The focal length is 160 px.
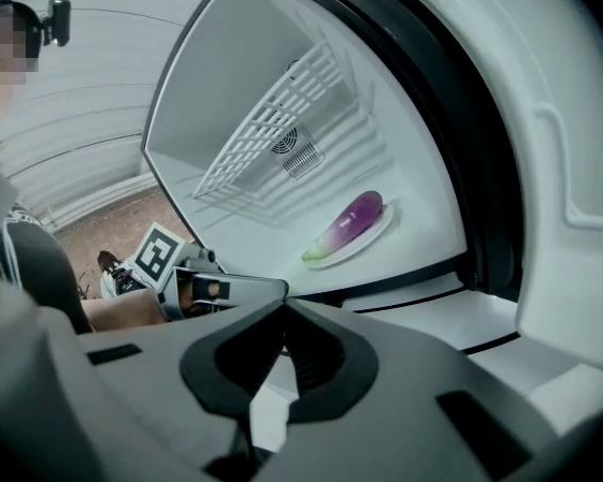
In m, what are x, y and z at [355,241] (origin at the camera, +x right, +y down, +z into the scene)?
(0.088, 0.001, 0.261)

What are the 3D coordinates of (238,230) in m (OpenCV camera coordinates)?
(-0.153, -0.024, 0.374)

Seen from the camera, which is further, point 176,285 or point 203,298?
point 203,298

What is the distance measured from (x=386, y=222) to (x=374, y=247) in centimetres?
5.4

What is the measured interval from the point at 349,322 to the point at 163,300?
18.0 centimetres

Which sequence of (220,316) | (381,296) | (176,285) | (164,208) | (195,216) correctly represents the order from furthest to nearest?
(164,208)
(195,216)
(381,296)
(176,285)
(220,316)

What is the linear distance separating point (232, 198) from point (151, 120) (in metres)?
0.256

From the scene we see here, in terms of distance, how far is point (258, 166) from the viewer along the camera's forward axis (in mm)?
389

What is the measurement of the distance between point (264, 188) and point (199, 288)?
0.325 m

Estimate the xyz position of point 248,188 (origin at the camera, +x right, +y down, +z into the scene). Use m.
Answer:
(-0.149, -0.149, 0.430)

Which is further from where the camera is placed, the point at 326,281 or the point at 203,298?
the point at 326,281

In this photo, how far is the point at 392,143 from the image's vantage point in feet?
0.697

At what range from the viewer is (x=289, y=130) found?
296 millimetres

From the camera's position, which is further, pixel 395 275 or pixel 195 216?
pixel 195 216

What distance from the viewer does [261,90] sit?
27.2 centimetres

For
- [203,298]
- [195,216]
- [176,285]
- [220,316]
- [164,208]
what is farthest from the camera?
[164,208]

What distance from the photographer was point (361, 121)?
262 mm

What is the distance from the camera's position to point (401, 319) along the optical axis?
7.00 inches

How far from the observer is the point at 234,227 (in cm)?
36.9

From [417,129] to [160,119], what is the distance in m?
0.400

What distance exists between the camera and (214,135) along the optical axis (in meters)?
0.333

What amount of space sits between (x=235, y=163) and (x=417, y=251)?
1.109ft

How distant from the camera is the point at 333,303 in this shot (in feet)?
0.819
